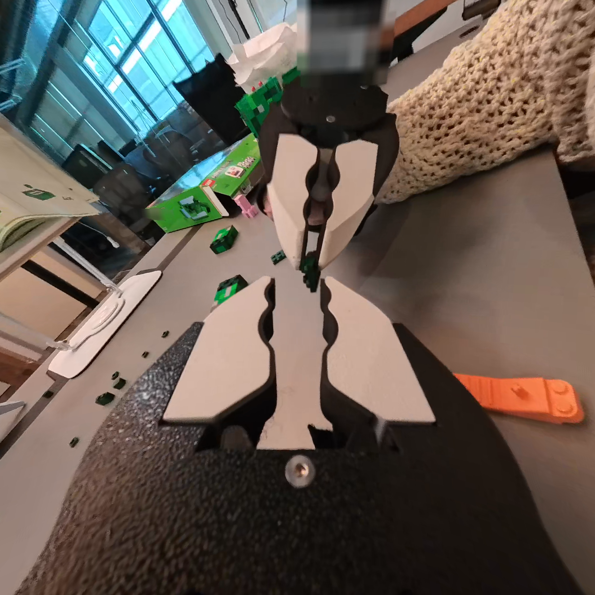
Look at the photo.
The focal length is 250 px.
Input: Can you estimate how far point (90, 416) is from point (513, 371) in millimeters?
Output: 403 millimeters
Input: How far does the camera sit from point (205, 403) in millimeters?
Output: 66 millimeters
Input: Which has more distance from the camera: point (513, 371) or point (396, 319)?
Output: point (396, 319)
